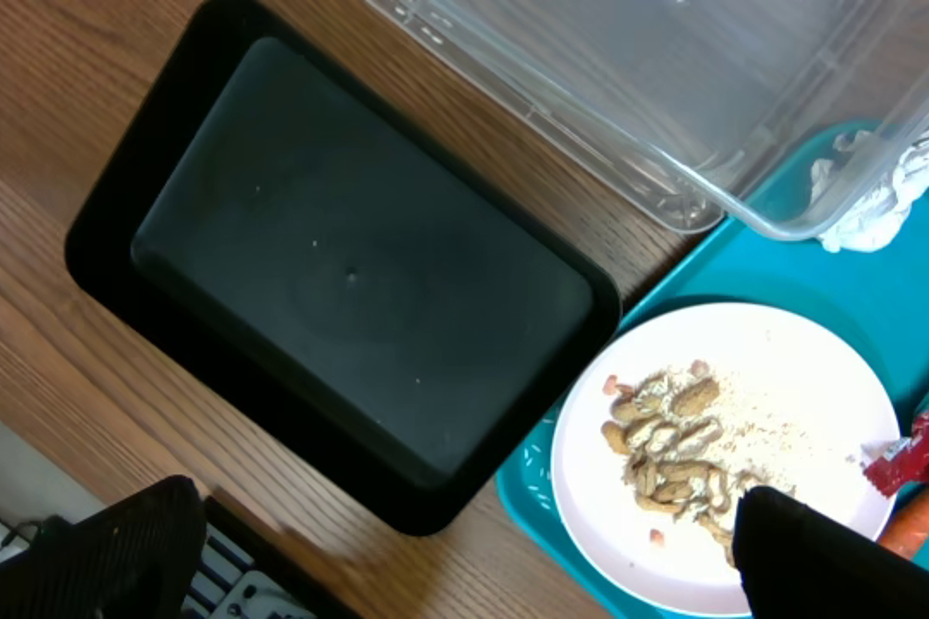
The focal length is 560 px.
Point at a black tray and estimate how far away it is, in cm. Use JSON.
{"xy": [291, 239], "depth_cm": 33.4}
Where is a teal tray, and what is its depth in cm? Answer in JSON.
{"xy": [904, 298], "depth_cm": 30.3}
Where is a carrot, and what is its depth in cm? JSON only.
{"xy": [922, 514], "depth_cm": 30.6}
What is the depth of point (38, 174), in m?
0.345
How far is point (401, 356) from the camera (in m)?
0.339
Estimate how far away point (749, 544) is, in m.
0.091
